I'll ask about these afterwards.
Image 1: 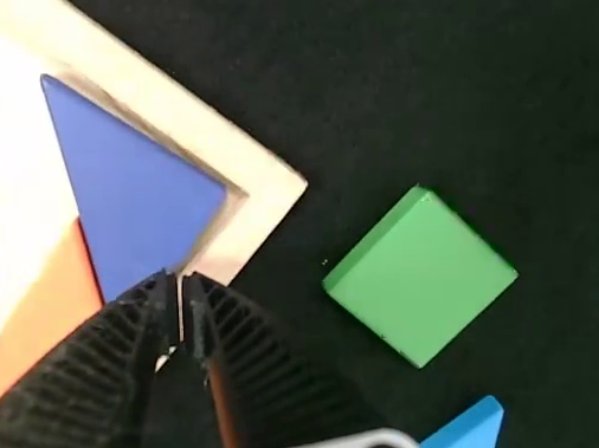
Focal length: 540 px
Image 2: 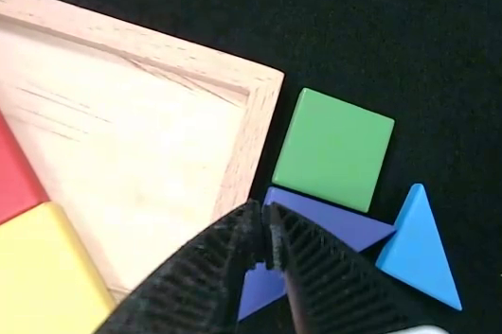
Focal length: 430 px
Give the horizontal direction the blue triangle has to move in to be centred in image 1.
Right
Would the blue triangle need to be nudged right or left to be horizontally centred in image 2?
Left
